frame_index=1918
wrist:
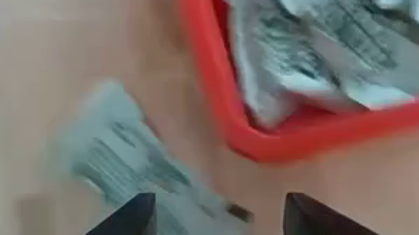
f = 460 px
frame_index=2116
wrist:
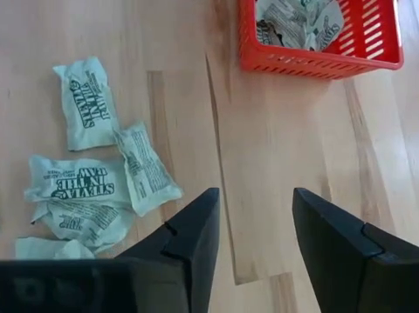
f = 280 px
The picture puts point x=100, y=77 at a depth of 0.189 m.
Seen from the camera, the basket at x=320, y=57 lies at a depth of 0.171 m.
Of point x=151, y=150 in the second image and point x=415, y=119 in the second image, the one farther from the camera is point x=415, y=119 in the second image.
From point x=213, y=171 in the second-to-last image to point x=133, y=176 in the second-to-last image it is 0.023 m.
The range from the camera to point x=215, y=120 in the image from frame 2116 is 0.207 m.
